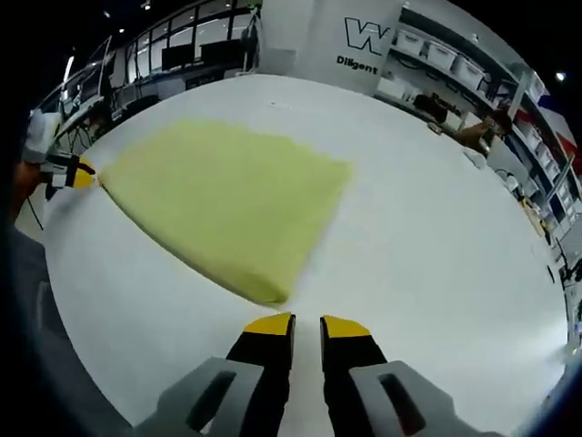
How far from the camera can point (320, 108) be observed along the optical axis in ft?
1.422

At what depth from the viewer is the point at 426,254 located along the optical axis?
0.602 ft

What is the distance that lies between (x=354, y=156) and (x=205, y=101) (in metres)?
0.452

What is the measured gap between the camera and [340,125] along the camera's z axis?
0.373 metres

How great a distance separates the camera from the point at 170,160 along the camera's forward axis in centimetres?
21.5

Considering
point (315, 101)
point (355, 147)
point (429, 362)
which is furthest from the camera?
point (315, 101)

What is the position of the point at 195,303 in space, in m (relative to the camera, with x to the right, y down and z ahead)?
(-0.079, 0.057, 0.121)

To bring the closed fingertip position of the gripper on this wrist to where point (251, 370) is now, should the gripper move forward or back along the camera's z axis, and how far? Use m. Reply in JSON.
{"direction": "back", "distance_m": 0.073}

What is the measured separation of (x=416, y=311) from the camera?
14.0 cm

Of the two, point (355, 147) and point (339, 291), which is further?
point (355, 147)

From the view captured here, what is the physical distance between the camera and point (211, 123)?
30.3 centimetres

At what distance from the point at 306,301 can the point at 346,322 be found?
0.160 feet

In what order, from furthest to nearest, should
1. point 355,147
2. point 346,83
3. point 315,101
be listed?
point 346,83 → point 315,101 → point 355,147

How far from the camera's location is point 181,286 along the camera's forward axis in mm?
126

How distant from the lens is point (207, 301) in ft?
0.407

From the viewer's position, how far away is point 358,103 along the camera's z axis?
578 mm

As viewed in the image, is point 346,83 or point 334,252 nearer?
point 334,252

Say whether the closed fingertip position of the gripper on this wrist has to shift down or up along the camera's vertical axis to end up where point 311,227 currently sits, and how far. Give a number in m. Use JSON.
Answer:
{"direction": "up", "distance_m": 0.056}

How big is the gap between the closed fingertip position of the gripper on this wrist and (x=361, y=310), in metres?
0.040

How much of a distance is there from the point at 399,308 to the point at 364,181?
0.553 feet

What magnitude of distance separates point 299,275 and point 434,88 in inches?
108.12

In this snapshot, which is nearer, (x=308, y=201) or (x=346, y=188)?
(x=308, y=201)

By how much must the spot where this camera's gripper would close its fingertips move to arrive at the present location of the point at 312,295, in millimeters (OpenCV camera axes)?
(-3, -4, 14)

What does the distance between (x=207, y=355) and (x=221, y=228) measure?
0.108 meters

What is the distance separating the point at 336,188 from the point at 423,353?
197 millimetres

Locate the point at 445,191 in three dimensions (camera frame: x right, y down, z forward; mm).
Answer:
(273, -69, 285)

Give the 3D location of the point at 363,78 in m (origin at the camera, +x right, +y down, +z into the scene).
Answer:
(0.778, -1.870, 1.775)
